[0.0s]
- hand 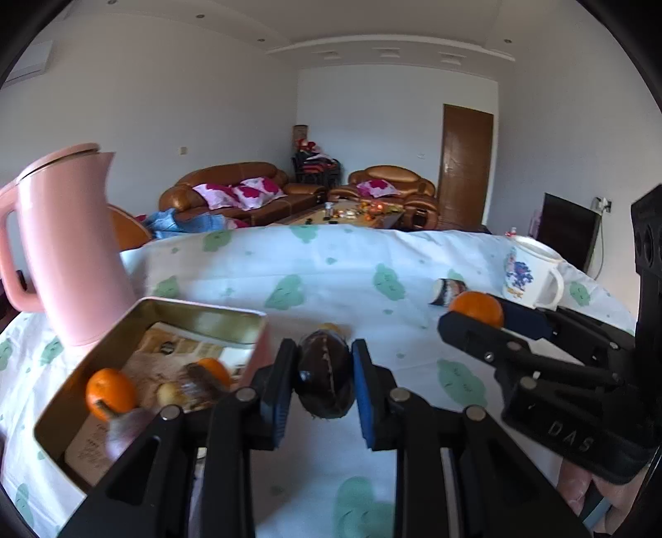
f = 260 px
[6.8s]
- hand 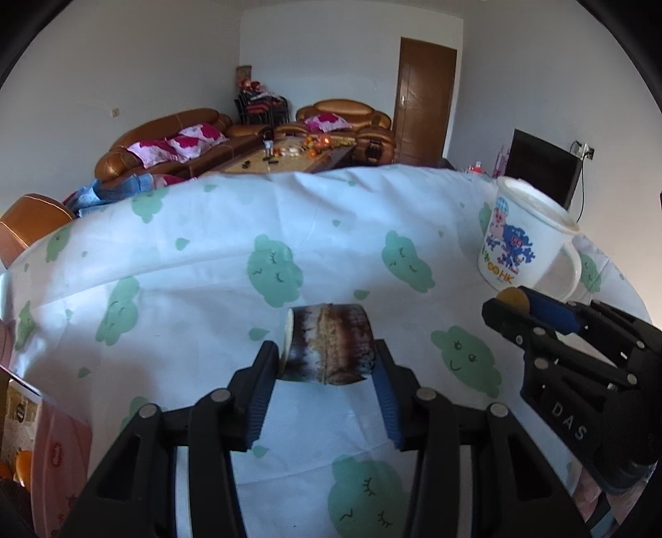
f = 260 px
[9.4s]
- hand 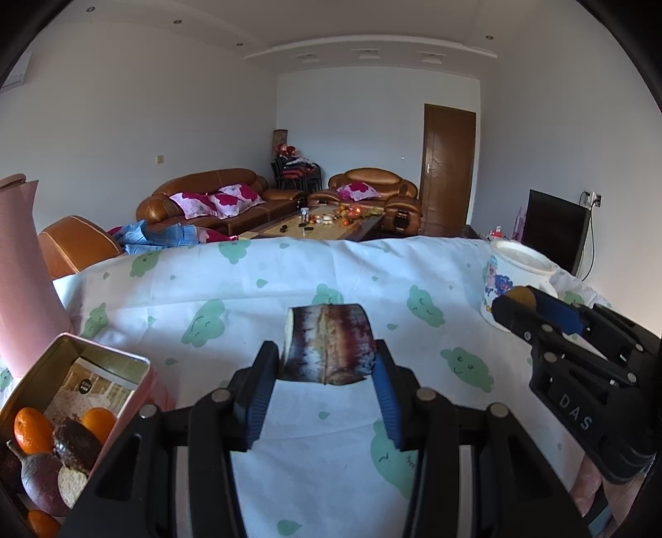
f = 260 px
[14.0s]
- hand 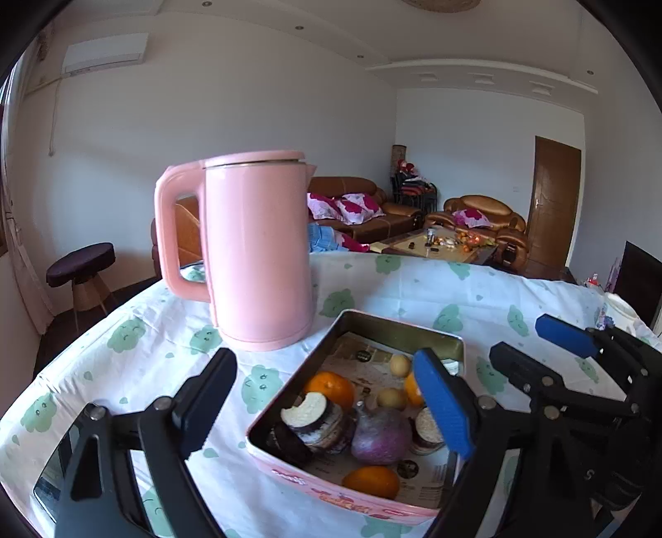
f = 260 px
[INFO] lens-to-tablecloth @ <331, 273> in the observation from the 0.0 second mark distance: 35.5 cm.
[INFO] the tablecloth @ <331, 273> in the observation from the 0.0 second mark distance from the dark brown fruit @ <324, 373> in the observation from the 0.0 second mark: 26.3 cm.
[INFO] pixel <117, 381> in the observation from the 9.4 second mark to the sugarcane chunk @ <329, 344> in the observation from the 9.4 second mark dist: 22.0 cm.
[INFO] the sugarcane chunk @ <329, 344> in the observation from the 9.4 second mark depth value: 10.1 cm.
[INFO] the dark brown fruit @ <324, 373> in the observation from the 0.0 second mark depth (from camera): 9.6 cm.
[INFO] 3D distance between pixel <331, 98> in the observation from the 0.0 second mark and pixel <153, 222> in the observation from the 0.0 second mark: 396.6 cm.
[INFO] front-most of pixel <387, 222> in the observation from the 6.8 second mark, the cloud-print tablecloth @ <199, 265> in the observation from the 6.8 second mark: The cloud-print tablecloth @ <199, 265> in the observation from the 6.8 second mark.
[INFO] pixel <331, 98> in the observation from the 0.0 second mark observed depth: 356.7 cm.
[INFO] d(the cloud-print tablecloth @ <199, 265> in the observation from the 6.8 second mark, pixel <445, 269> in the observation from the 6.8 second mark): 22.9 cm.
